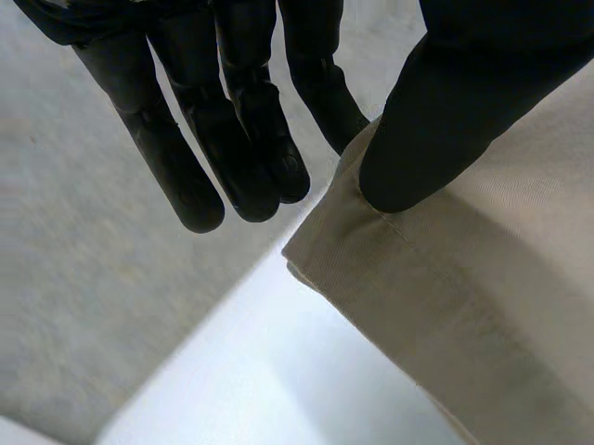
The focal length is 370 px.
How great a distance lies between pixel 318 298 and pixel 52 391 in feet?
1.471

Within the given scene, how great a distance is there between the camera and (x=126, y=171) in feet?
1.829

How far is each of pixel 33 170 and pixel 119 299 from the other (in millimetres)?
227

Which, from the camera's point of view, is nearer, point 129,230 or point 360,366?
point 360,366

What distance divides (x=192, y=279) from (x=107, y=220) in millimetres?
166

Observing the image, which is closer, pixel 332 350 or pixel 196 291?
pixel 332 350

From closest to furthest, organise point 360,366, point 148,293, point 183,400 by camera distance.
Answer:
point 360,366 → point 183,400 → point 148,293

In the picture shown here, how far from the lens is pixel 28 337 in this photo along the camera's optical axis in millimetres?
535

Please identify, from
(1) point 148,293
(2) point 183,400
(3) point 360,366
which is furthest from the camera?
(1) point 148,293

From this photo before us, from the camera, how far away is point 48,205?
52.0 centimetres

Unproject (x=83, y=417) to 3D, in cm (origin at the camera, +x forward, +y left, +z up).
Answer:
(58.4, 34.8, -31.2)

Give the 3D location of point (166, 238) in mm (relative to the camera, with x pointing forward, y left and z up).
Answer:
(599, 216, -22)

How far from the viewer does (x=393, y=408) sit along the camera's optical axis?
29.7cm

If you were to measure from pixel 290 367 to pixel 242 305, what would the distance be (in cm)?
20.0

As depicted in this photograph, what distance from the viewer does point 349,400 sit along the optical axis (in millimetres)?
329

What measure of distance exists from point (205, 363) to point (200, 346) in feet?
0.170

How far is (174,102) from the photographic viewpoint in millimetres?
572

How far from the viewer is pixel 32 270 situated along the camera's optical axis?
52.3cm

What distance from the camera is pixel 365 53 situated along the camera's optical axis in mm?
707

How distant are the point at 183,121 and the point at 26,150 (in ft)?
0.717

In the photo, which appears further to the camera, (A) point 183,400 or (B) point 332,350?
(A) point 183,400

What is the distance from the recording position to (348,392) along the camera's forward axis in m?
0.335

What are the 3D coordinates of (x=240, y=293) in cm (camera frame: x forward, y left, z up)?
(62.7, 9.8, -11.7)
